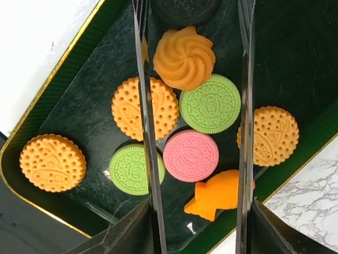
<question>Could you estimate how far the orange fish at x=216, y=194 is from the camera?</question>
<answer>The orange fish at x=216, y=194 sits about 25.2 centimeters away.</answer>
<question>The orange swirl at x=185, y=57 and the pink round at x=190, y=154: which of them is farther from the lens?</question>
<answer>The pink round is the more distant one.</answer>
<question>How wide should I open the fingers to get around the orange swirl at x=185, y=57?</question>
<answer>Looks like 4.0 centimeters.</answer>
